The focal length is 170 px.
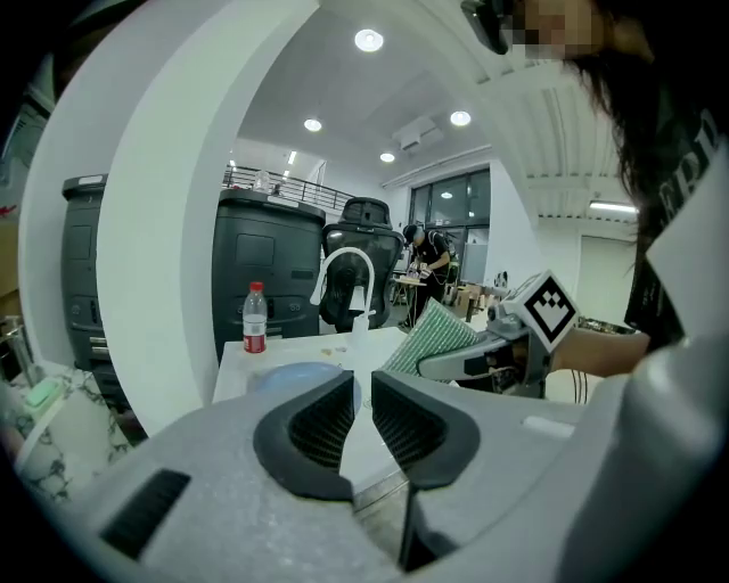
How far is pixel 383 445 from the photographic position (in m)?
0.258

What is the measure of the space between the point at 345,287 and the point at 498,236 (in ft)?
15.570

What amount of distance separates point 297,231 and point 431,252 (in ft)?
5.961

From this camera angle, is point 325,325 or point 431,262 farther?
point 431,262

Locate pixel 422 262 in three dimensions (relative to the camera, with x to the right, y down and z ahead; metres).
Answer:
(0.751, -0.362, 2.227)

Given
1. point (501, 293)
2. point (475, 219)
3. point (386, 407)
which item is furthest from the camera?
point (475, 219)

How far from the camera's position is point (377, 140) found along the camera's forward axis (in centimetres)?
464.3

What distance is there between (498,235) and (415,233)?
349.2cm

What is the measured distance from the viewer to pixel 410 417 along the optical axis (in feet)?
0.225

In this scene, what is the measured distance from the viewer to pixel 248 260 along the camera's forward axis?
624mm

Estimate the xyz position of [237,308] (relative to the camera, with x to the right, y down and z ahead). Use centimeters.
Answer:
(-53.9, 7.8, 62.3)

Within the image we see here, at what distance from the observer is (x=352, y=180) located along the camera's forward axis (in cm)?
598.3

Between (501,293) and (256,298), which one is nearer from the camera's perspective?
(256,298)

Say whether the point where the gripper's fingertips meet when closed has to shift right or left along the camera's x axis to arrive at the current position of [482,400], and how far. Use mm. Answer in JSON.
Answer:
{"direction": "right", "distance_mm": 43}

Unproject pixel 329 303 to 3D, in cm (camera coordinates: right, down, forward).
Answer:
(-24.9, 9.7, 116.7)

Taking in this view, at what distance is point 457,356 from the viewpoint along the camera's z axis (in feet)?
0.549

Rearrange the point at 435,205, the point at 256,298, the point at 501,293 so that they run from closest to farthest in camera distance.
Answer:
1. the point at 256,298
2. the point at 501,293
3. the point at 435,205

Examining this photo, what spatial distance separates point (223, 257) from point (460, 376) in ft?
2.656

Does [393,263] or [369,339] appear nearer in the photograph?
[369,339]

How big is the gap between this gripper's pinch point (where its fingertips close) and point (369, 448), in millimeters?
277

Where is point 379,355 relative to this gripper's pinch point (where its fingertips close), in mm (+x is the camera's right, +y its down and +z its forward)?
(43, 191, 496)

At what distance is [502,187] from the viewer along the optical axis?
11.598 ft

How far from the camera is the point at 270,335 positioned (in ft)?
2.396

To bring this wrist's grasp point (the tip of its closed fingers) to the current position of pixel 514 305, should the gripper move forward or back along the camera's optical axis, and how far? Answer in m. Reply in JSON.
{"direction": "forward", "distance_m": 0.044}

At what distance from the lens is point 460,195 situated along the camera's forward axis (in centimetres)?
497.7

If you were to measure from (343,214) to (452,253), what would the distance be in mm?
1646

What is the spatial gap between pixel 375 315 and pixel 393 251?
0.455 meters
